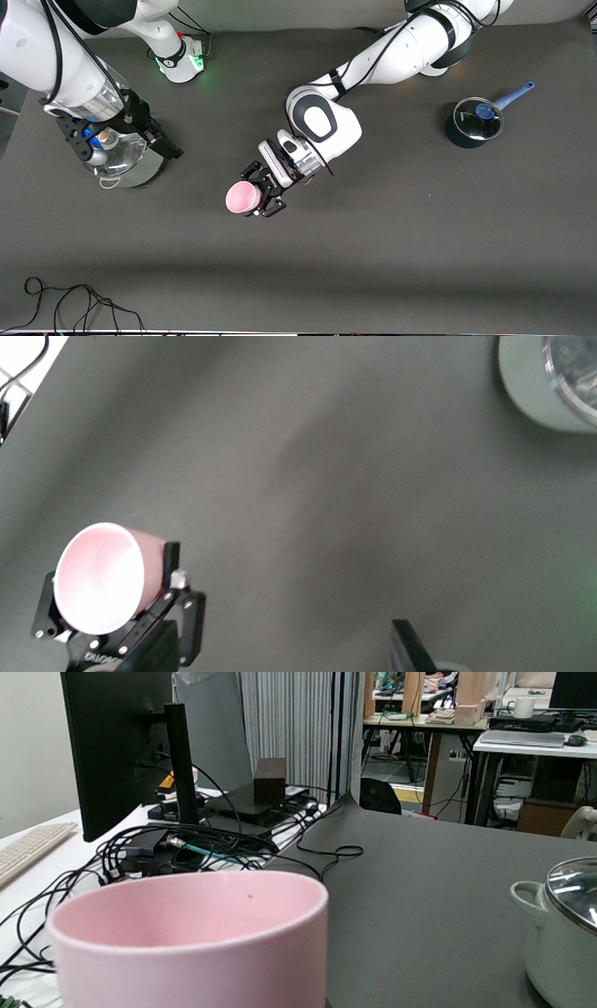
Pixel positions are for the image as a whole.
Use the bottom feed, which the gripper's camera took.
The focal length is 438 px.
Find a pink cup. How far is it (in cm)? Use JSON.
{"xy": [191, 1002], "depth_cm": 9.2}
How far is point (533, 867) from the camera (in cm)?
86.0
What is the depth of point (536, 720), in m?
2.139
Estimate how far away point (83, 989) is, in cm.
9.4
